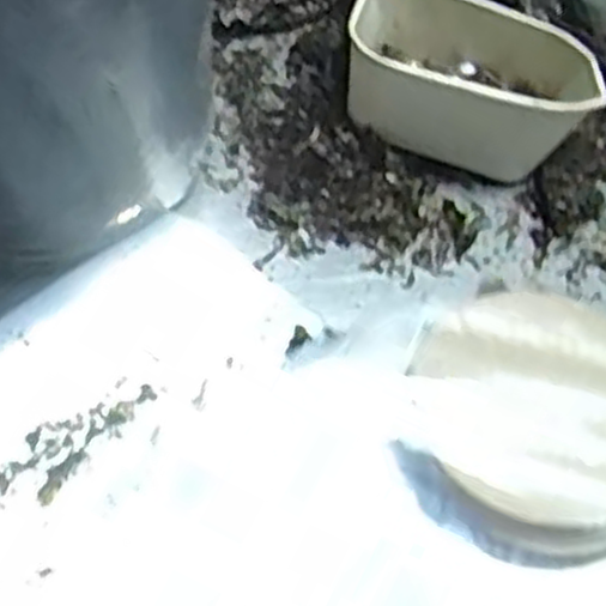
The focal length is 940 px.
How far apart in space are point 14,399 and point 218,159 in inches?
9.49

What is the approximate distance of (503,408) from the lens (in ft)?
1.83

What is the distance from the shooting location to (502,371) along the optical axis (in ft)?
1.88

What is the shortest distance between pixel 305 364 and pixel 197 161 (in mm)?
195

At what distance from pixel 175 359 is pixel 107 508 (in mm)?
106

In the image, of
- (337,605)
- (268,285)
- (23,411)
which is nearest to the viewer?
(337,605)

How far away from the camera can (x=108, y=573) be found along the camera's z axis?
0.53 metres

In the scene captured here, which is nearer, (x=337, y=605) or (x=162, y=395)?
(x=337, y=605)

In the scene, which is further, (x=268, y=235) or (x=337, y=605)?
(x=268, y=235)

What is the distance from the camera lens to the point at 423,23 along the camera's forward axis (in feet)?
2.33

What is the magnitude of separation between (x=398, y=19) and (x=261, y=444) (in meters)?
0.35

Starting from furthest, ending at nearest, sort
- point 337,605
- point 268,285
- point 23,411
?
point 268,285 → point 23,411 → point 337,605

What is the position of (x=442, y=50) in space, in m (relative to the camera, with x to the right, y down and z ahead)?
(0.104, -0.188, 0.716)

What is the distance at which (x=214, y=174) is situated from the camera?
705mm

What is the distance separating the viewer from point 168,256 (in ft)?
2.13

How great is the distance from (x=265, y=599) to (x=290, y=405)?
0.406ft

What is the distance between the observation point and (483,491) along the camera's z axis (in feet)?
1.75

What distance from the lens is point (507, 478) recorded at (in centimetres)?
53.5

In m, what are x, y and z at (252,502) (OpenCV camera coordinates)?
(-0.030, 0.117, 0.548)

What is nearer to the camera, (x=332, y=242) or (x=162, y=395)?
(x=162, y=395)

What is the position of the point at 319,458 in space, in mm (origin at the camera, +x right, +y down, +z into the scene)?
(9, 92, 557)

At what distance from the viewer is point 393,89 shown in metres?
0.66
